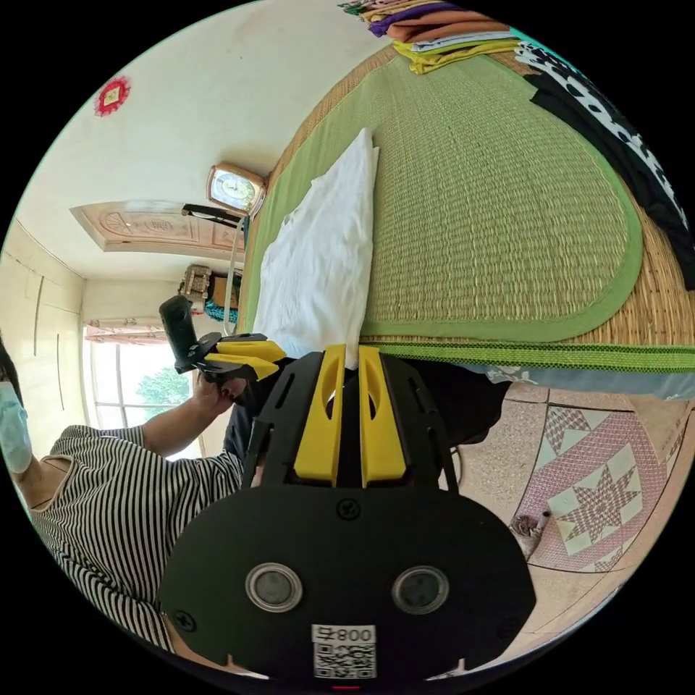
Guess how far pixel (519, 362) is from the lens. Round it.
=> 5 inches
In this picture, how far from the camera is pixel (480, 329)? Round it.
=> 6 inches
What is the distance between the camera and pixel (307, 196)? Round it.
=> 19 inches
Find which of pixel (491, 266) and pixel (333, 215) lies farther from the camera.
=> pixel (333, 215)
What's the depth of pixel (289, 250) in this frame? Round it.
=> 22 inches
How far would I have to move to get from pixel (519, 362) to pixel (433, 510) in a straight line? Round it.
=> 6 inches
